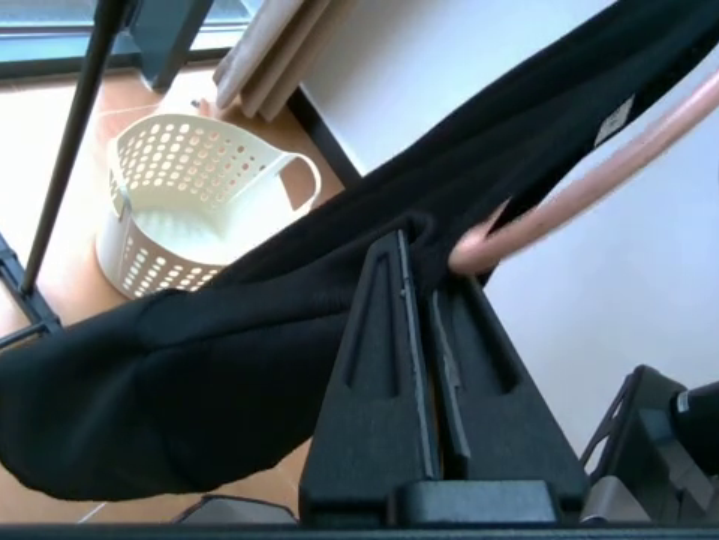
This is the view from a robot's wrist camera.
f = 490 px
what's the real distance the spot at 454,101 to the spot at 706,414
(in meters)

1.27

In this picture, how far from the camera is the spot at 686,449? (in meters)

0.52

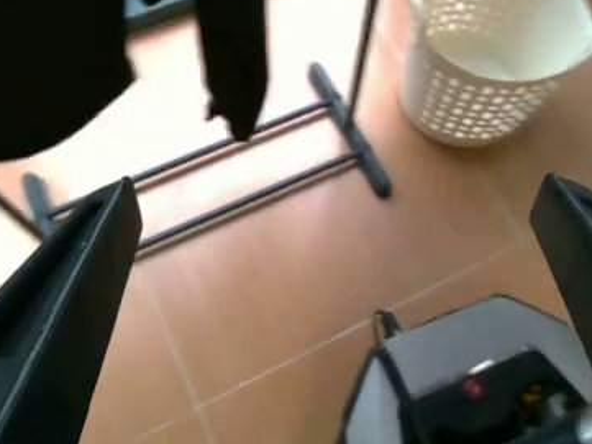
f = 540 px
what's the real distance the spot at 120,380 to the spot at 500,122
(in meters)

1.01

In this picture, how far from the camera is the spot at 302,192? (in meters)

1.31

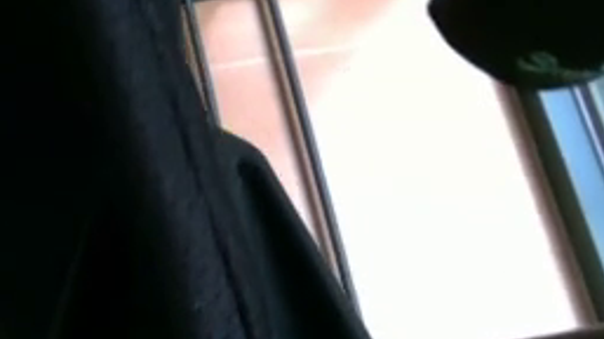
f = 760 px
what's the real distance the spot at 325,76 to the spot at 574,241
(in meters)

0.54

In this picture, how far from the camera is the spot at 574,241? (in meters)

1.52

